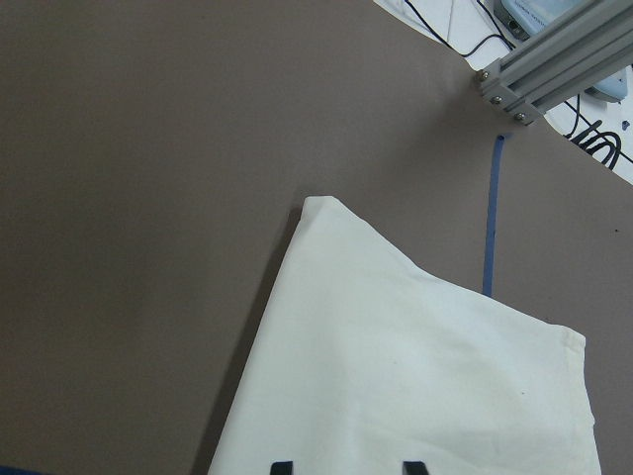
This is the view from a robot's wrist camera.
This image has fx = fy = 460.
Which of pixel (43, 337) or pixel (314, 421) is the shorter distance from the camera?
pixel (43, 337)
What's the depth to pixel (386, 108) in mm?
376
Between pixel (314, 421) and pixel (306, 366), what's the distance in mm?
31
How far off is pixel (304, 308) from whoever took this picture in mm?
287
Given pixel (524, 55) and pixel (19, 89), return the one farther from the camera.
pixel (524, 55)
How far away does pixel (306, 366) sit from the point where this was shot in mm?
276
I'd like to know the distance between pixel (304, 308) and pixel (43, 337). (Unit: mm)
140
